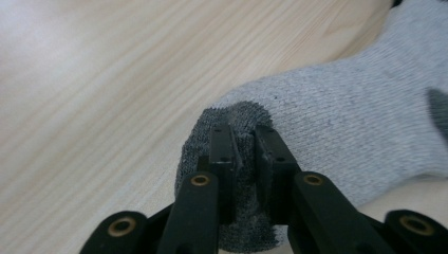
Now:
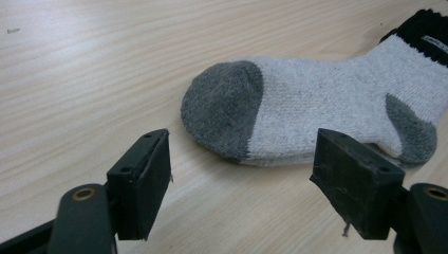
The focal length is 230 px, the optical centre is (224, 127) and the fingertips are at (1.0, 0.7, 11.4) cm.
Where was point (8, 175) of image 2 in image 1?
out of view
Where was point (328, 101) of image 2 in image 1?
[365, 123]
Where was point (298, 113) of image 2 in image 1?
[331, 154]
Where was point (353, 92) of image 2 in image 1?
[388, 100]
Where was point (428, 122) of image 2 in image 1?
out of view
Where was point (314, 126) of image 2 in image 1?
[351, 172]
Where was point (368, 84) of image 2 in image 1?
[402, 80]
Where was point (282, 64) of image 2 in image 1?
[295, 81]
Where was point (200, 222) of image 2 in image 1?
out of view
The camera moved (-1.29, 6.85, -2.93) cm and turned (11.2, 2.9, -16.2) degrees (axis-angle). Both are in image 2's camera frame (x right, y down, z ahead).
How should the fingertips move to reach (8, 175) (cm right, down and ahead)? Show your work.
In image 1: out of view, so can't triangulate
Estimated depth ~ 13.3 cm
Right of the camera = (x - centre x) * depth / focal length = (8 - 224) * 13.3 / 230 = -12.5 cm
Down from the camera = (y - centre y) * depth / focal length = (175 - 127) * 13.3 / 230 = 2.8 cm
From the fingertips = (right, down, depth) - fingertips = (-12.5, 2.8, 13.3) - (1.0, 0.7, 11.4) = (-13.5, 2.1, 1.9) cm
Would the fingertips close on that exact spot? no
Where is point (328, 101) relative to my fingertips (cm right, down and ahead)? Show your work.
In image 1: (365, 123)
Lens distortion: small
Corrected for the turn = (365, 123) rotated by (-11.2, -2.9, 16.2) degrees = (343, 206)
Parallax in y = 206 - 101 = 105 px
Pixels from centre = 206 - 127 = 79 px
Depth = (focal length * move down - pixels from centre * move ahead) / parallax = (230 * 6.85 - 79 * (-2.93)) / 105 = (1575.5 - (-231.47)) / 105 = 1806.97 / 105 = 17.2 cm
Right of the camera = (x - centre x) * depth / focal length = (328 - 224) * 17.2 / 230 = 7.8 cm
Down from the camera = (y - centre y) * depth / focal length = (101 - 127) * 17.2 / 230 = -1.9 cm
From the fingertips = (right, down, depth) - fingertips = (7.8, -1.9, 17.2) - (1.0, 0.7, 11.4) = (6.8, -2.6, 5.8) cm
Would the fingertips close on that exact spot? no
